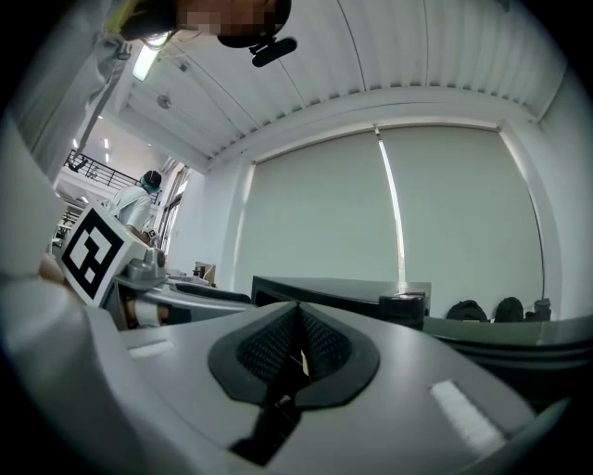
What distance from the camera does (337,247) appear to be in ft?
3.813

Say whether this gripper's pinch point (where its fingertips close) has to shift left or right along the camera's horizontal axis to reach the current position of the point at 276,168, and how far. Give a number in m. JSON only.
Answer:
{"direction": "left", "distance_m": 0.276}

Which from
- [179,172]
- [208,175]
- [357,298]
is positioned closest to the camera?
[357,298]

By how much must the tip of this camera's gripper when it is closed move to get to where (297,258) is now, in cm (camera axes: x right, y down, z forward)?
(0.5, 17.4, 120.2)

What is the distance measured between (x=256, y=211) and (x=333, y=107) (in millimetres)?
1532

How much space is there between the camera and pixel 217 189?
6.454 ft

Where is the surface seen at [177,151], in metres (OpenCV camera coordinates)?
(-2.053, -1.408, 1.730)

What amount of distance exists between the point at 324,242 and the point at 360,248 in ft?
1.027

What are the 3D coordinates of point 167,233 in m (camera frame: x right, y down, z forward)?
(-4.584, -0.037, 3.850)

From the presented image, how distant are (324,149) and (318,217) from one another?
838 mm

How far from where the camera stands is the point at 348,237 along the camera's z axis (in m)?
1.138

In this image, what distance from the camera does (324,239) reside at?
1229 mm

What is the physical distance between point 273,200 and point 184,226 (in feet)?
6.791

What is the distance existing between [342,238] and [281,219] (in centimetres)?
68.4

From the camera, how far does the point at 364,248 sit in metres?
1.062

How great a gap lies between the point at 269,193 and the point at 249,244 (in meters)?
0.670

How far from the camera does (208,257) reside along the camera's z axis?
167.1 centimetres

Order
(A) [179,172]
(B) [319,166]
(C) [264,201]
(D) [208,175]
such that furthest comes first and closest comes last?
(A) [179,172]
(D) [208,175]
(C) [264,201]
(B) [319,166]

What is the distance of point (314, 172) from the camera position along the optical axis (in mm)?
1444

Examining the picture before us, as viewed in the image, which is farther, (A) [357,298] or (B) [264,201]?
(B) [264,201]

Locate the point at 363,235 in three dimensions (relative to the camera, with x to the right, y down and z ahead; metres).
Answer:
(0.538, 0.006, 1.086)

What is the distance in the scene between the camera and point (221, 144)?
194.4 centimetres

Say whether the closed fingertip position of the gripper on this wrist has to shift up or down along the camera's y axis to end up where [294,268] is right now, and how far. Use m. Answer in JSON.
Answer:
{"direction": "down", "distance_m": 0.271}

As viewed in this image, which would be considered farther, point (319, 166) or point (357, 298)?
point (319, 166)

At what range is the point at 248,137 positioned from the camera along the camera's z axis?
5.779 ft

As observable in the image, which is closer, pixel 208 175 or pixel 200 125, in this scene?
pixel 200 125

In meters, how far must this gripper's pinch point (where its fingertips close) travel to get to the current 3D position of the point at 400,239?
1.159
